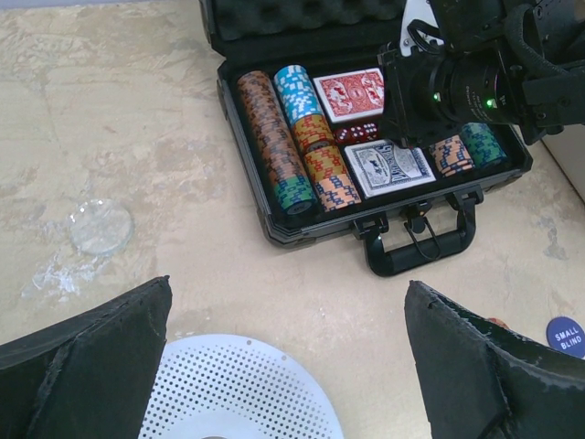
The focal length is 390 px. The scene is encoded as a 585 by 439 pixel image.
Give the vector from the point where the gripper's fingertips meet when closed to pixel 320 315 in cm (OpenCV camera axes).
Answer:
(3.0, 7.0, 24.2)

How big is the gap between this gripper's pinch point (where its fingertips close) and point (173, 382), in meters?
0.190

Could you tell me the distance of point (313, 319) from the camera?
388 millimetres

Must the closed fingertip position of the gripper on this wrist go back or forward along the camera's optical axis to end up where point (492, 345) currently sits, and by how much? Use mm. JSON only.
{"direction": "back", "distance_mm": 66}

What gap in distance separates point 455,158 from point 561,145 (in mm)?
175

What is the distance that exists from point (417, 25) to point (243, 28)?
0.630ft

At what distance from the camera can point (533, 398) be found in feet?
0.208

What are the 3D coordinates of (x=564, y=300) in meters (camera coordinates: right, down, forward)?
(0.314, 0.094, 0.435)

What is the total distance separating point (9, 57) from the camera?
1.485 ft

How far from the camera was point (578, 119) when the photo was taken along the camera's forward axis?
8.56 inches

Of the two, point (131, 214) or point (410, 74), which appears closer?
point (410, 74)

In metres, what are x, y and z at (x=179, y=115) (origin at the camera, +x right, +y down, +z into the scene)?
(-0.129, -0.118, 0.455)

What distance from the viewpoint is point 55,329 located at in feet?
0.317

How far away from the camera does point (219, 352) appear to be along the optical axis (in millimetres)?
302

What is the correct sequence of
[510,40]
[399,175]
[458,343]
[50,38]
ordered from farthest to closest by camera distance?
[50,38]
[399,175]
[510,40]
[458,343]

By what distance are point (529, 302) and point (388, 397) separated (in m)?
0.201

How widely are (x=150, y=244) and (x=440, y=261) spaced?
12.16 inches

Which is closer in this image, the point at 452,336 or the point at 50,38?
the point at 452,336

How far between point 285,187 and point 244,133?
0.085 metres

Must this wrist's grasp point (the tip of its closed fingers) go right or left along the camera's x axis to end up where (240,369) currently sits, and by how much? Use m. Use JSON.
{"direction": "left", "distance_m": 0.038}

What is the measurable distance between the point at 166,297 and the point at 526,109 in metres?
0.245

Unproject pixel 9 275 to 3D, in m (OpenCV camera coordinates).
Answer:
(-0.257, 0.051, 0.365)

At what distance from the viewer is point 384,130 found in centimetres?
40.8

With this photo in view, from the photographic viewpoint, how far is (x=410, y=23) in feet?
1.081

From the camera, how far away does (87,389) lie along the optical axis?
91 millimetres

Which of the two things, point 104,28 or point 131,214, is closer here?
point 131,214

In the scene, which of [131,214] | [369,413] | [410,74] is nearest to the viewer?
[410,74]
